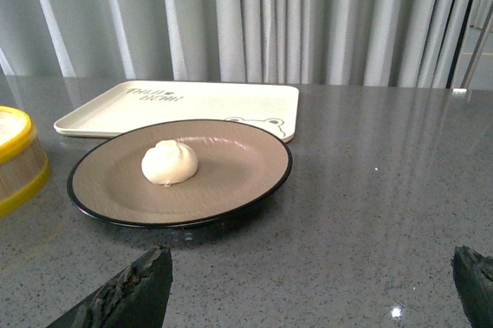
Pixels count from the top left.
> Will a move to the left bring the gripper farther from the steamer basket at (23, 160)?
nope
> Horizontal direction for moving the steamer basket at (23, 160) to the beige black-rimmed plate at (245, 163)? (left/right)
right
> Is the gripper's fingertip position short of the beige black-rimmed plate at (245, 163) after moving 570 mm forward?
nope
